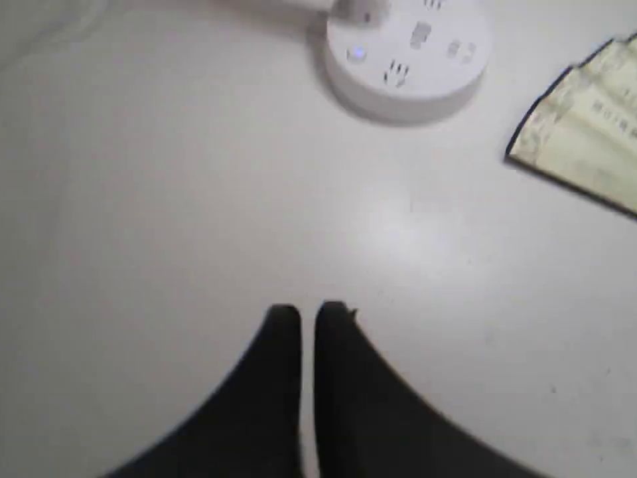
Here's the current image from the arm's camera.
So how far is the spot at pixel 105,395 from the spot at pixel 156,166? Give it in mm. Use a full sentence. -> The segment joining the spot at pixel 105,395 and the spot at pixel 156,166 has a length of 182 mm.
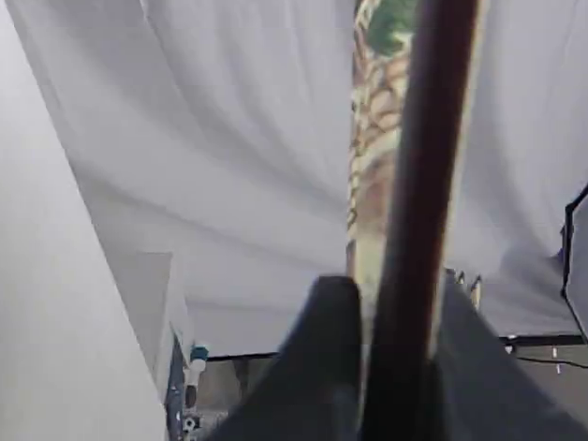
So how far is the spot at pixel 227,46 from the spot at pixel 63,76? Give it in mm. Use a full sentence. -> The segment joining the spot at pixel 227,46 and the spot at pixel 63,76 has a length of 328 mm.
